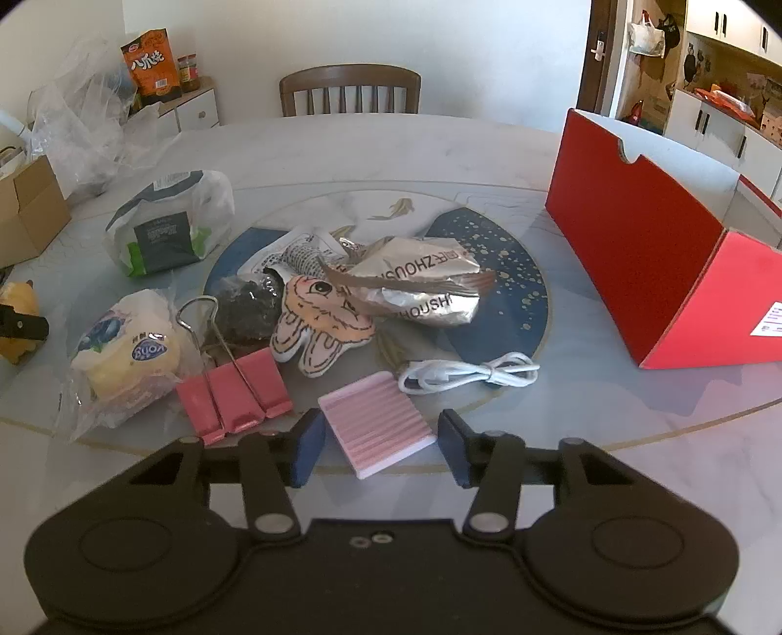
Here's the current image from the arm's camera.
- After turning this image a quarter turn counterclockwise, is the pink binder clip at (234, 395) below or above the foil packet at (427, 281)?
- Below
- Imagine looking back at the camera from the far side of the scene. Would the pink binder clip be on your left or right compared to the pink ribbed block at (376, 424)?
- Right
